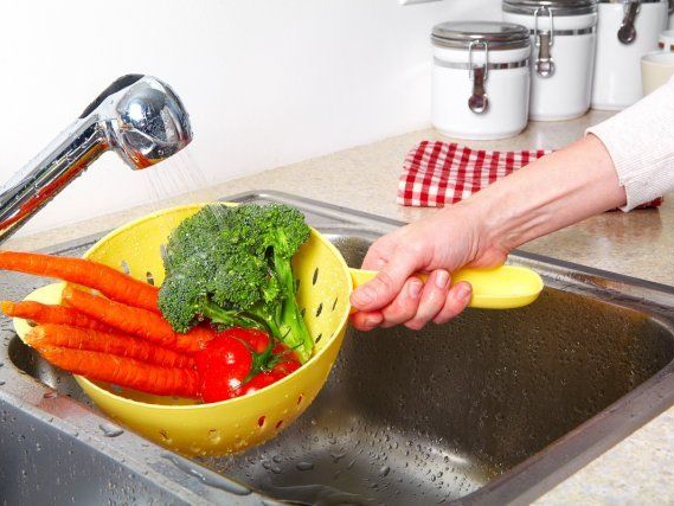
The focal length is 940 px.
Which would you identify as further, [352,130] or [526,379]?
[352,130]

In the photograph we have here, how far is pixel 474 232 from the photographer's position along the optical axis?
1005 mm

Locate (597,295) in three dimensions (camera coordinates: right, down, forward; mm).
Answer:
(278, 45, 1000)

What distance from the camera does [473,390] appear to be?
1111 millimetres

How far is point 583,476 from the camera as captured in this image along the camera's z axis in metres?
0.68

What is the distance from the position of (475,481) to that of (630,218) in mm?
427

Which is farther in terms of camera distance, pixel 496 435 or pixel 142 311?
pixel 496 435

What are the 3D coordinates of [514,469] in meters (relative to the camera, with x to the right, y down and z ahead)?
(0.13, 0.16, 0.70)

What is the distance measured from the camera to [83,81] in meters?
1.22

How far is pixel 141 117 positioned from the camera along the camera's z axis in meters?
0.70

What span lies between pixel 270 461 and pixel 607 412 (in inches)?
18.6

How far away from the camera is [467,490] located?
109cm

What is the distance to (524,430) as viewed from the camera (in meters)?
1.07

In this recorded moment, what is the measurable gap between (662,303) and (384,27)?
0.82m

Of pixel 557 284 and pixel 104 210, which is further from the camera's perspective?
pixel 104 210

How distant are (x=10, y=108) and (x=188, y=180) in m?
0.30

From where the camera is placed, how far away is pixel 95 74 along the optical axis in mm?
1225

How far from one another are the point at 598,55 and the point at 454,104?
0.40 m

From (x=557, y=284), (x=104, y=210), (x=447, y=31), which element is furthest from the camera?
(x=447, y=31)

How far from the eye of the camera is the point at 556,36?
173 centimetres

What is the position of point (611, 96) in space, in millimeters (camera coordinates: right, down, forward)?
(546, -311, 1864)

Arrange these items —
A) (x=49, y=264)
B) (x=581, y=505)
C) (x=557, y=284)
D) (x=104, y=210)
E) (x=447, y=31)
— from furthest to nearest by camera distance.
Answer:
(x=447, y=31) > (x=104, y=210) > (x=557, y=284) > (x=49, y=264) > (x=581, y=505)

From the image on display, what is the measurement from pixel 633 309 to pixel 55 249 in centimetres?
68
